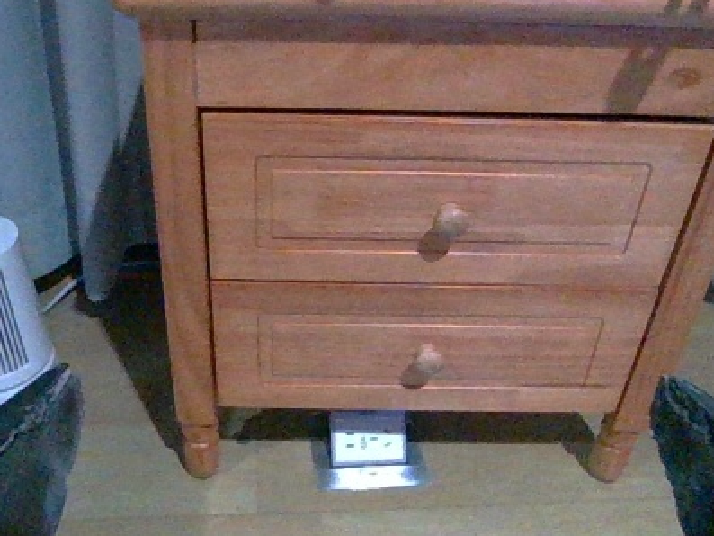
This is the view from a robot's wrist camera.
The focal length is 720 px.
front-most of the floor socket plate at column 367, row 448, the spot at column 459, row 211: spot at column 459, row 211
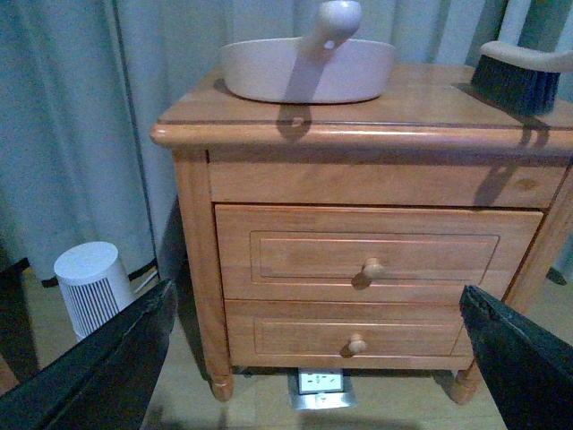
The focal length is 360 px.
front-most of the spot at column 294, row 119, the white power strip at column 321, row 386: spot at column 294, row 119
